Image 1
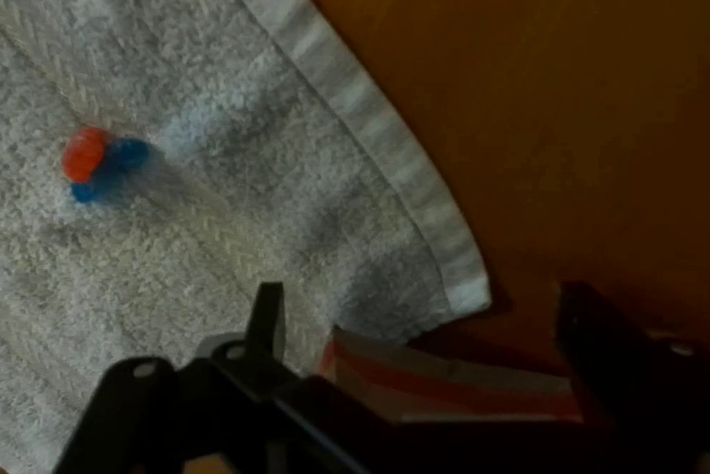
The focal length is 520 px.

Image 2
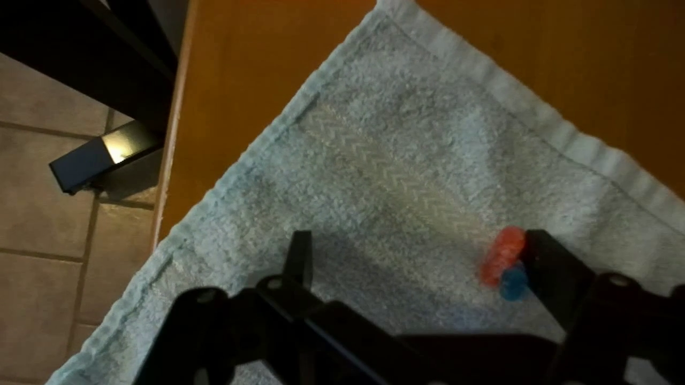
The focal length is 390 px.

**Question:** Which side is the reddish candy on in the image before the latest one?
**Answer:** left

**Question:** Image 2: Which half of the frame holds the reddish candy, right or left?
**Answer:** right

